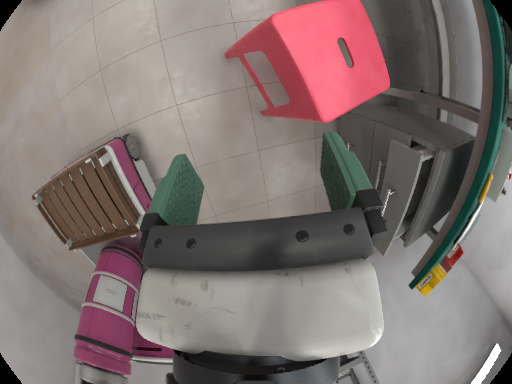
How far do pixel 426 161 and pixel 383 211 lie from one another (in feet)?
0.987

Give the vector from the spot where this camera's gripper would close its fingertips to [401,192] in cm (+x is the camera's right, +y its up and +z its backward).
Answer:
(43.2, -2.4, -29.1)

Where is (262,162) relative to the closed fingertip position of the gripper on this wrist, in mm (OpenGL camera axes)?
(32, 121, -746)

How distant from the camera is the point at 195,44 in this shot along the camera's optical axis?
1.730 ft

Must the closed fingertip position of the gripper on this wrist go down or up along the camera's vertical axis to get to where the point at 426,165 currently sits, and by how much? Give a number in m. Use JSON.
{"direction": "up", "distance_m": 0.080}

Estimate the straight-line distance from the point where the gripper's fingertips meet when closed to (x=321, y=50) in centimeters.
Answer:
32.6

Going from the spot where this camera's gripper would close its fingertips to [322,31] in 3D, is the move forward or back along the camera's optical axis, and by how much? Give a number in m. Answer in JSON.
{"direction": "forward", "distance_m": 0.119}

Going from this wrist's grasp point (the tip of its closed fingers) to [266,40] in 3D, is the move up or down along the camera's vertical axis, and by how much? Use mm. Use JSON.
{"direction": "up", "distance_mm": 298}

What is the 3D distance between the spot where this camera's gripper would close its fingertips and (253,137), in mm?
707

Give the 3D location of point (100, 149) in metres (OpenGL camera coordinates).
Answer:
(-0.484, 0.132, -0.411)

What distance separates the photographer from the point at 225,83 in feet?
2.121

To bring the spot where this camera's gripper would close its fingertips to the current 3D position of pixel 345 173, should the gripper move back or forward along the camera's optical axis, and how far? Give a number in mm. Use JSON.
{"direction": "back", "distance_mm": 45}

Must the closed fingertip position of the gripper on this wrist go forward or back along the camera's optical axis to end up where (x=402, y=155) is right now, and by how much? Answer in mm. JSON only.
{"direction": "forward", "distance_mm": 255}

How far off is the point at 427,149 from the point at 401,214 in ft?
0.796

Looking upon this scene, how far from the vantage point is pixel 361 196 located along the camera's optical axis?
7.2 cm

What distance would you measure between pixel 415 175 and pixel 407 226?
0.363 m

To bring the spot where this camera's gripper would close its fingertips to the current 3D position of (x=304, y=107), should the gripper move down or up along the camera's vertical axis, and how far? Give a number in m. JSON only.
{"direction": "up", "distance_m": 0.174}

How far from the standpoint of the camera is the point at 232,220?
102.1 cm

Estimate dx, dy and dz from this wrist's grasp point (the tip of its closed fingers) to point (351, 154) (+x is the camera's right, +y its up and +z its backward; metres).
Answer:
(0.053, -0.001, 0.039)

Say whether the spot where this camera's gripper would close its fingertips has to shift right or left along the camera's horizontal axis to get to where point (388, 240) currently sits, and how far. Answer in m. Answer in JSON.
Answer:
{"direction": "right", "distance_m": 0.471}
